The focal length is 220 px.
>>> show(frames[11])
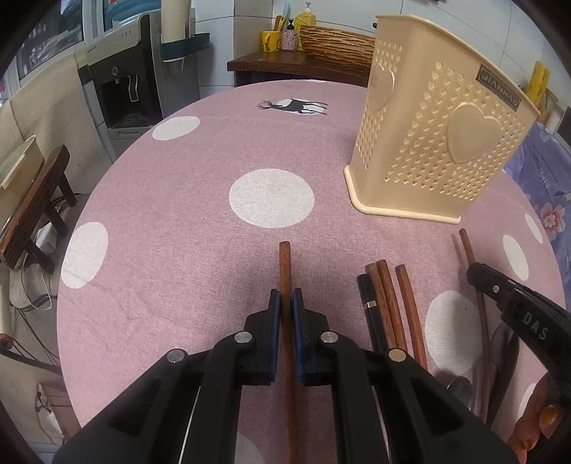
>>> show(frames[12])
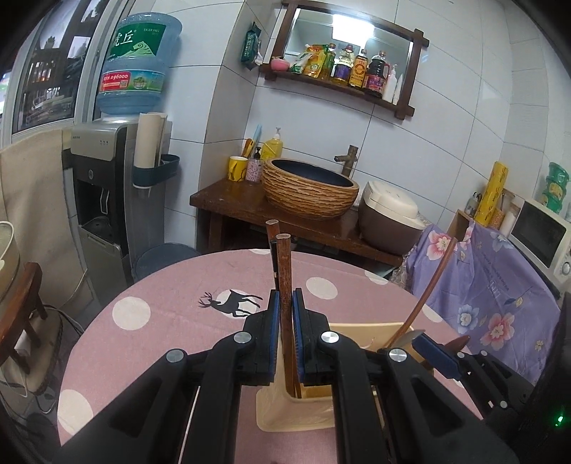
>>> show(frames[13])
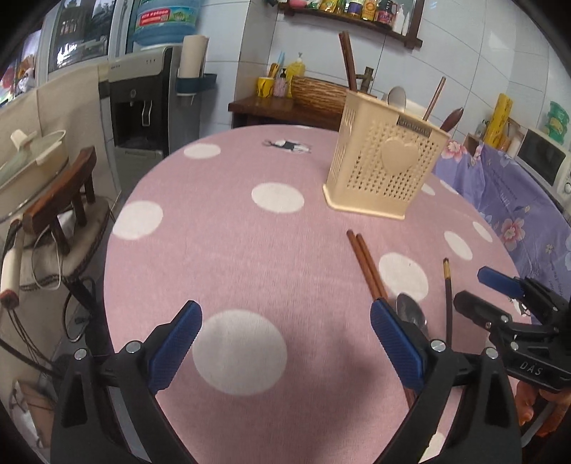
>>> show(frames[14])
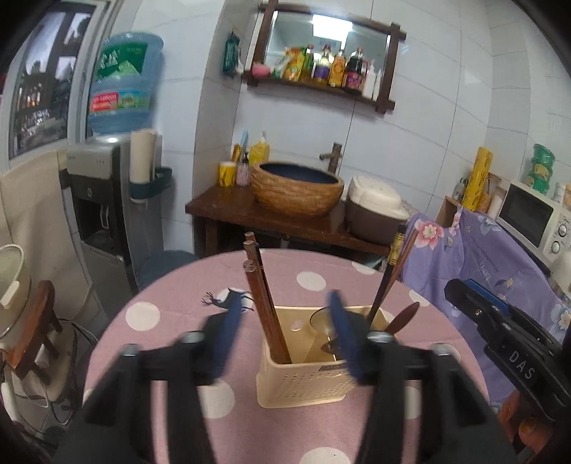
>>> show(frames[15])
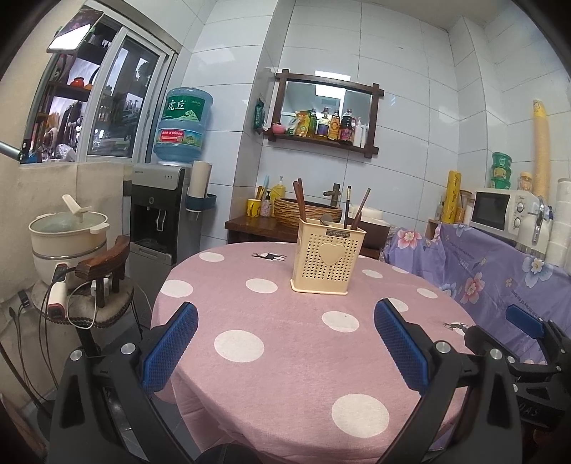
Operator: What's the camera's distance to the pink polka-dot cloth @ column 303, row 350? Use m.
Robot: 0.294 metres
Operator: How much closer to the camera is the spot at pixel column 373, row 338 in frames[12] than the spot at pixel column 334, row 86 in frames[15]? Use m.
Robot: 1.072 metres
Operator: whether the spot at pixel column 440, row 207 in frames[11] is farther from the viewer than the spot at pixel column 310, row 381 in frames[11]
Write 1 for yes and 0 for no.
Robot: 1
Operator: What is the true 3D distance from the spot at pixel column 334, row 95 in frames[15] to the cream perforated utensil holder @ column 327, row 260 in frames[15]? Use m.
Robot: 1.383 metres
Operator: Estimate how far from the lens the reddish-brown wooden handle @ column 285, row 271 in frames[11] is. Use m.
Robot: 0.140 metres
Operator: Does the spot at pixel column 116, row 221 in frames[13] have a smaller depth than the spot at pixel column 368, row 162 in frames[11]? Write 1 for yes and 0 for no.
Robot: 0
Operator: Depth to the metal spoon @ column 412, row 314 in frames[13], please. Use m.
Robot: 0.170 metres
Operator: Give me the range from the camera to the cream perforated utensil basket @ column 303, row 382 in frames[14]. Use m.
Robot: 0.194 metres
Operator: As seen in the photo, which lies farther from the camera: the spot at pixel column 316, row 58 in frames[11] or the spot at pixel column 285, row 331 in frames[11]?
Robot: the spot at pixel column 316, row 58 in frames[11]
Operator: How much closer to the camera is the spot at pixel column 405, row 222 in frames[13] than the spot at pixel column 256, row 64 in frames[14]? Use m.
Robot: 0.492 metres
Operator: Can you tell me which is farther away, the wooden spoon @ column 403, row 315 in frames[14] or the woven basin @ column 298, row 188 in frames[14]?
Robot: the woven basin
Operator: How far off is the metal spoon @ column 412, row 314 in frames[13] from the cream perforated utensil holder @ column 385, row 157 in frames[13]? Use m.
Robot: 0.182 metres
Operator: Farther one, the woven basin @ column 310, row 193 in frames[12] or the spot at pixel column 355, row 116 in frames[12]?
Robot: the spot at pixel column 355, row 116 in frames[12]
